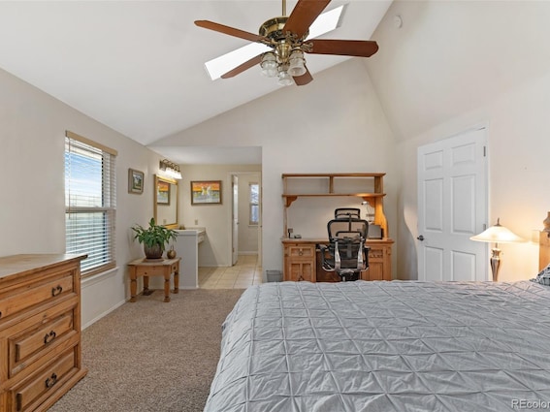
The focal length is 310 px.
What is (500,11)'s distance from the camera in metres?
2.45

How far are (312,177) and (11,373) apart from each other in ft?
13.1

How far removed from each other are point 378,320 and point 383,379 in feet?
1.57

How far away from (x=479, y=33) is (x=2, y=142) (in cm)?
385

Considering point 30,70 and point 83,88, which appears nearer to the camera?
point 30,70

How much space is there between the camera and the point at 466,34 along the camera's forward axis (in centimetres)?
280

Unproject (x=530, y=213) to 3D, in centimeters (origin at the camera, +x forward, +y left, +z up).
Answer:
(264, -212, -6)

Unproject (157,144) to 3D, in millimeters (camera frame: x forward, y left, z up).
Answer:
(4639, 1801, 936)

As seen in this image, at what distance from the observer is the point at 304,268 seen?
4.37 m

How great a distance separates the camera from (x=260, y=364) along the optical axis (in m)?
0.96

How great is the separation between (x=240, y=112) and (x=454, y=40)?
2818mm

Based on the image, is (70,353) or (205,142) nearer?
(70,353)

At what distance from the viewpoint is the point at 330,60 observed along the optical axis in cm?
424

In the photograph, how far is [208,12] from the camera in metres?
2.32

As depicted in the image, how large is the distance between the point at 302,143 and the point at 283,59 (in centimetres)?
280

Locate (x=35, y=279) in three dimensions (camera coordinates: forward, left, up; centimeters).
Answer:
(170, 137, -42)

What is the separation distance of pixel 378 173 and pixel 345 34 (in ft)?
6.60

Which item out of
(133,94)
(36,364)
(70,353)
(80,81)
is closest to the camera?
(36,364)

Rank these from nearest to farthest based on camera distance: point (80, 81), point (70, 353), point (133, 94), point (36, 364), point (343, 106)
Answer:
point (36, 364) → point (70, 353) → point (80, 81) → point (133, 94) → point (343, 106)

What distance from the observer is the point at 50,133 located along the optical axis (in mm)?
2584

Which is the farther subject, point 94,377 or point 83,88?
point 83,88

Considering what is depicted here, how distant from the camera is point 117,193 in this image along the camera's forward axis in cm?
374

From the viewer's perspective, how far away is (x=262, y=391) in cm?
83
